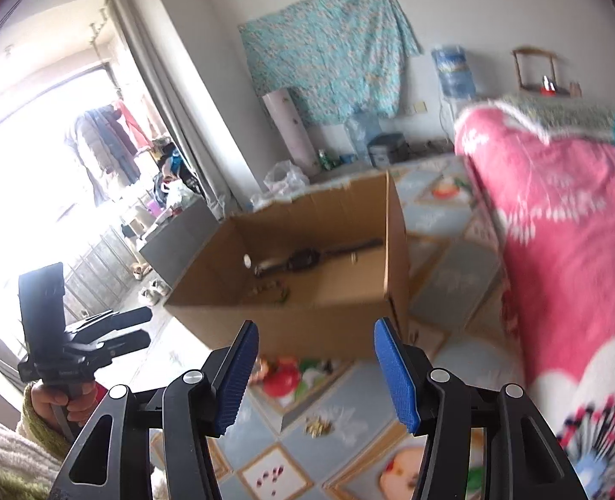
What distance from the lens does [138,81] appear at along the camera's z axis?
1.844 m

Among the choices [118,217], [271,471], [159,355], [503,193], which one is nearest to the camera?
[271,471]

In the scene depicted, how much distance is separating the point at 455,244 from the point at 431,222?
0.072 m

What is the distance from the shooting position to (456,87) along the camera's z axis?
128.3cm

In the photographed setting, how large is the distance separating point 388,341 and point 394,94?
201.6 centimetres

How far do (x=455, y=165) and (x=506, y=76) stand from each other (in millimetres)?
1695

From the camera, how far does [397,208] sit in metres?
0.309

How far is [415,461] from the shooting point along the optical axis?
0.150m

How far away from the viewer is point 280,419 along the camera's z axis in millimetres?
238

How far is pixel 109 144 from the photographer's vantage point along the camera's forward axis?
1520 mm

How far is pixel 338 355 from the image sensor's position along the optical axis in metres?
0.253

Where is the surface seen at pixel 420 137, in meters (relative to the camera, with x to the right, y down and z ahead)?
(0.886, -0.906, 1.808)

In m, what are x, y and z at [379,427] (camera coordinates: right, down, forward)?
(0.064, 0.161, 0.192)

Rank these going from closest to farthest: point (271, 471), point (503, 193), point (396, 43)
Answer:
point (271, 471) < point (503, 193) < point (396, 43)

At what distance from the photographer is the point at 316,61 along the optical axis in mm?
1631

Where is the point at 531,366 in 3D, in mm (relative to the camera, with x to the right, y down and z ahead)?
(223, 113, 169)

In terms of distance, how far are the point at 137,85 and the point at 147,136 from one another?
0.664 metres

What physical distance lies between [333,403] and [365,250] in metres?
0.233

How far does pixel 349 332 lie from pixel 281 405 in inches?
4.97

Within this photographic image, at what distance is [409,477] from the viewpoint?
0.459 ft

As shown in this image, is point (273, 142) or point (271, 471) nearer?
point (271, 471)

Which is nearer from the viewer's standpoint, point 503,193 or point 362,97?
point 503,193

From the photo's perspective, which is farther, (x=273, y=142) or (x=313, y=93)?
(x=273, y=142)
